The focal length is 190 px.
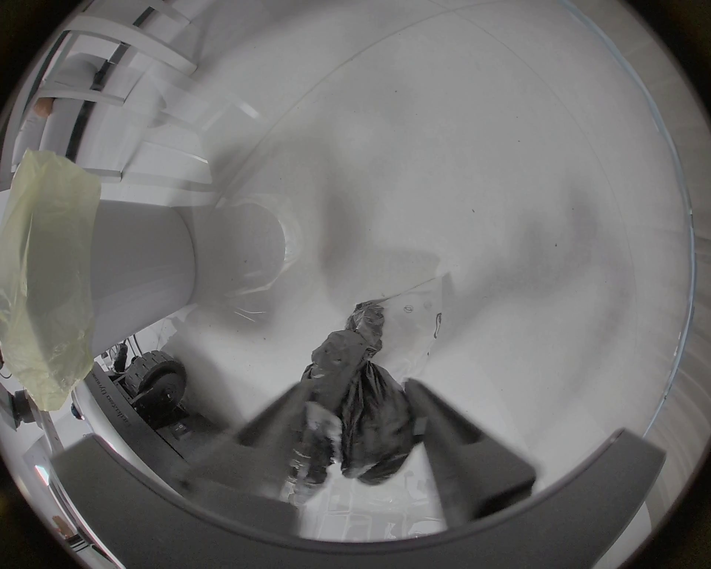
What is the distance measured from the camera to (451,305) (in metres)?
0.19

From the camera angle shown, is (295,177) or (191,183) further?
(191,183)

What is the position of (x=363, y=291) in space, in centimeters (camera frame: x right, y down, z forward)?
(0.9, 0.7, 19.8)

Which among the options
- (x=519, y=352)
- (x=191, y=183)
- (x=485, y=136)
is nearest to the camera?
(x=485, y=136)

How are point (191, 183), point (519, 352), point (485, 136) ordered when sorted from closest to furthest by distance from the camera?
point (485, 136), point (519, 352), point (191, 183)

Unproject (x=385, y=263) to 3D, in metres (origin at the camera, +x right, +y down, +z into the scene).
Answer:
(0.030, -0.021, 0.188)

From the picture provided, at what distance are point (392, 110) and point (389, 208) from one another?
0.10m

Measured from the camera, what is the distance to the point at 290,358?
0.24 m

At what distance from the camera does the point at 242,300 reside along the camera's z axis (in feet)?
0.75

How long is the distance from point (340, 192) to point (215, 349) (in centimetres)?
30.7

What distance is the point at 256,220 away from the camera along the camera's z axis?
0.20m

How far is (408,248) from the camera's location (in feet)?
0.59

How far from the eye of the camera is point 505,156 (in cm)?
13.9

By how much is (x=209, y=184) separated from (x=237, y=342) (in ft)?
0.74

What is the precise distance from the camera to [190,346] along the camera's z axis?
0.28m

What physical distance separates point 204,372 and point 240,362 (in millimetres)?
125

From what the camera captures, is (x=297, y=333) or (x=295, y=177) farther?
(x=297, y=333)

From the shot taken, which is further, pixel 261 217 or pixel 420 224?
pixel 261 217

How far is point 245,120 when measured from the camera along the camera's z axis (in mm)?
174

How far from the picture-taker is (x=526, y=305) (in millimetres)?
170

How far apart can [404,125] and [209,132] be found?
0.862ft

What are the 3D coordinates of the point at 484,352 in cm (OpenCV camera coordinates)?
(15.2, 7.9, 19.1)

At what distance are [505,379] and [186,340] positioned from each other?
0.52 meters
